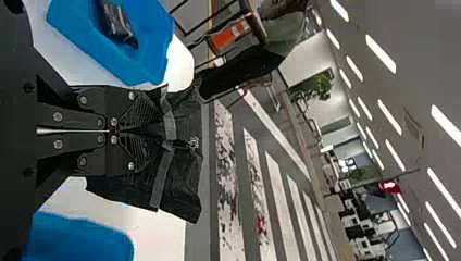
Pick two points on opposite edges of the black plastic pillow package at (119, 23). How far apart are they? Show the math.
Physical size ≈ 6.6 cm
Opposite edges: (103, 30), (129, 20)
Apparent size = √((129 − 103)² + (30 − 20)²) = 28 px
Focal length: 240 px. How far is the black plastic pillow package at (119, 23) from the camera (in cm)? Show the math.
Distance from the camera = focal length × physical size / apparent size = 240 × 6.6 / 28 = 56.6 cm
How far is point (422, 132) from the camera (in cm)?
481.4
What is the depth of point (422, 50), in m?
3.45
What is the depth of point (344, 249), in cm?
614.1
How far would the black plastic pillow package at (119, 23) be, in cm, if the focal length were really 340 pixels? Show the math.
Distance from the camera = focal length × physical size / apparent size = 340 × 6.6 / 28 = 80.1 cm
